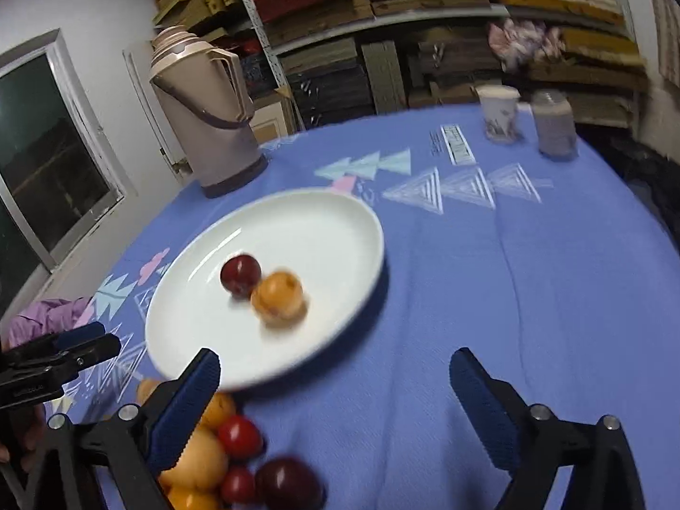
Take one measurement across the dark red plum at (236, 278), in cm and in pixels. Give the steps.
Actual size ≈ 4.1 cm
Endpoints: (229, 292), (251, 256)
Size in the image = √((251 − 229)² + (292 − 256)²) = 42 px
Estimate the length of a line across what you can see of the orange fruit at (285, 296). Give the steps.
Actual size ≈ 4.1 cm
Endpoints: (257, 315), (302, 285)
Size in the image = √((302 − 257)² + (315 − 285)²) = 54 px
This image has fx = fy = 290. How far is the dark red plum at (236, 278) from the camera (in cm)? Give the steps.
Distance from the camera = focal length × actual size ÷ size in the image = 290 × 4.1 ÷ 42 = 28.3 cm
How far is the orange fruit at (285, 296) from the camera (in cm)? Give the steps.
Distance from the camera = focal length × actual size ÷ size in the image = 290 × 4.1 ÷ 54 = 22.0 cm
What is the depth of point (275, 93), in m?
1.248
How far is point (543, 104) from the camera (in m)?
0.271
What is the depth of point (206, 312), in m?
0.287
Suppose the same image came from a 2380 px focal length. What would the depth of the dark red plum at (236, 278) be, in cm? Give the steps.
Distance from the camera = focal length × actual size ÷ size in the image = 2380 × 4.1 ÷ 42 = 232.3 cm
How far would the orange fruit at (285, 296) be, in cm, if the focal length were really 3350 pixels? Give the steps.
Distance from the camera = focal length × actual size ÷ size in the image = 3350 × 4.1 ÷ 54 = 254.4 cm
